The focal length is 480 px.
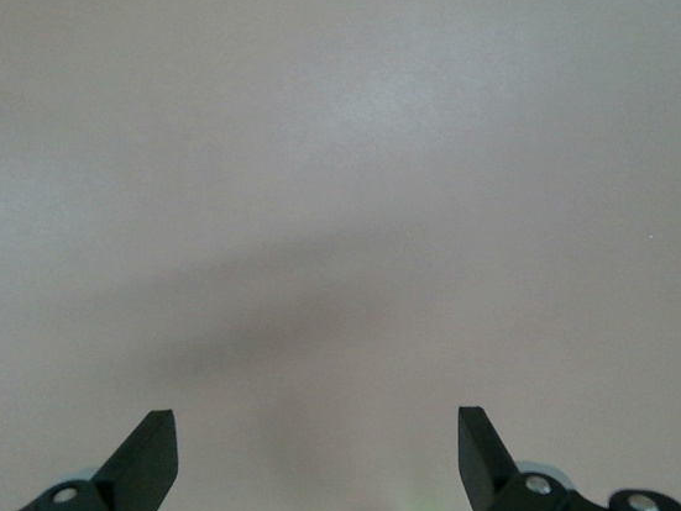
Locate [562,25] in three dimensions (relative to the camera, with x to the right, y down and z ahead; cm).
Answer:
(27.3, -28.3, 57.0)

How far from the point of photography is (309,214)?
2.043 ft

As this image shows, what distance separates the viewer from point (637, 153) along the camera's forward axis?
597 millimetres

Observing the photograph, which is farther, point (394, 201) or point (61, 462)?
point (61, 462)

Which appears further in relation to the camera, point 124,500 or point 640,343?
point 640,343

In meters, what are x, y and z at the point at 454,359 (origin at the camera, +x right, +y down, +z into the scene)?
(0.155, 0.142, 0.653)

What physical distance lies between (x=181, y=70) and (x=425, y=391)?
0.531 metres

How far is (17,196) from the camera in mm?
627

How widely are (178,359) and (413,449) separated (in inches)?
13.84

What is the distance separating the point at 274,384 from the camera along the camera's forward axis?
2.188 ft

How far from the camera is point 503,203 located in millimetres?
613

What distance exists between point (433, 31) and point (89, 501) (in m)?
0.598

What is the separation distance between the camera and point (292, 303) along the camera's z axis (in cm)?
64.5

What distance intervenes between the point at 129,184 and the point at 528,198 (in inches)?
20.37

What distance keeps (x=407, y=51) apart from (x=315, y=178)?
0.636ft

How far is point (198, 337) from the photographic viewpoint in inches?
25.88

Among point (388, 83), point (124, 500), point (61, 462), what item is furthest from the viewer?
point (61, 462)

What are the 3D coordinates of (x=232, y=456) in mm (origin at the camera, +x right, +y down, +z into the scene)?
(-152, 285, 687)

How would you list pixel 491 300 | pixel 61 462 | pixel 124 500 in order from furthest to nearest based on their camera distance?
pixel 61 462 > pixel 491 300 > pixel 124 500

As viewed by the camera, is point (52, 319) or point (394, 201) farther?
point (52, 319)

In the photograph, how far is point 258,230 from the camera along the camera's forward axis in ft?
2.062

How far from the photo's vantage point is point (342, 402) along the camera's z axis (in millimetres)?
669

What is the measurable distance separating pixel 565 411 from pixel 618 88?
1.433 ft
